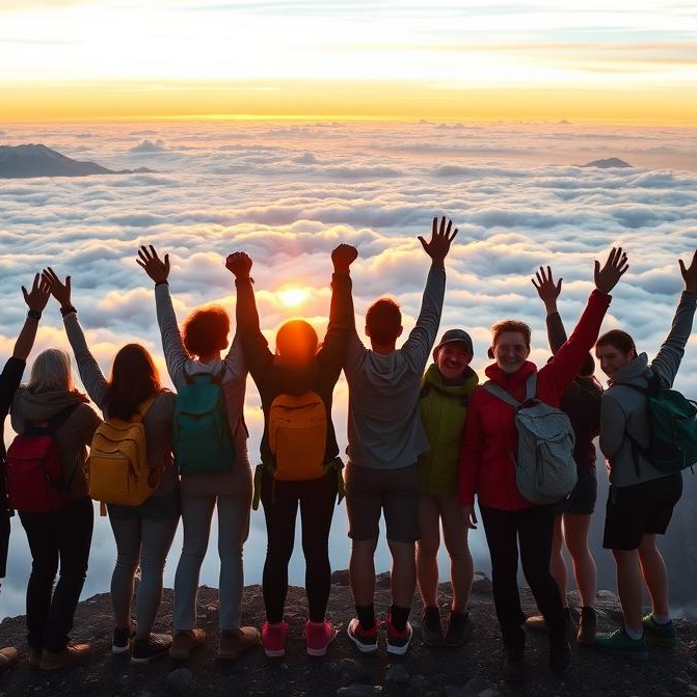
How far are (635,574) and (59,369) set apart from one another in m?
4.42

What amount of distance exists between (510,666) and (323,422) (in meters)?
2.19

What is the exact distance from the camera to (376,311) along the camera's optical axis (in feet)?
15.4

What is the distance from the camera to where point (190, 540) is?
5036mm

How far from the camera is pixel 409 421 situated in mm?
4829

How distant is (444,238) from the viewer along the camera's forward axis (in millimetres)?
5047

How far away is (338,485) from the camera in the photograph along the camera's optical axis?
4.88m

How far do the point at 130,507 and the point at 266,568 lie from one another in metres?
1.12

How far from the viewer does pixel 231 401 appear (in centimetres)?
481

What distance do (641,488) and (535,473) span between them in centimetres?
107

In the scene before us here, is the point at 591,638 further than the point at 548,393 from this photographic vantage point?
Yes

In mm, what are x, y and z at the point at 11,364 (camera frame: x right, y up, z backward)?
(-2468, -117, -4748)

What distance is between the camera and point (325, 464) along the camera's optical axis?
15.8ft

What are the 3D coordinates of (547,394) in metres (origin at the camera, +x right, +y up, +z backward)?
(1.32, -0.30, -4.58)

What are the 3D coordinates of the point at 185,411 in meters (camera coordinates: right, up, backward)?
(-1.15, -0.44, -4.67)

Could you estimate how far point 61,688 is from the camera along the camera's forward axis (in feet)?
17.1

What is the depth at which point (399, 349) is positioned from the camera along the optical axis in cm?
472

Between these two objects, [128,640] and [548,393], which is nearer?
[548,393]

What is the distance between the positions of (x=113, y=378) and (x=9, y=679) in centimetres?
267

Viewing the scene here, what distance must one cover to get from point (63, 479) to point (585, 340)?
3.74 m
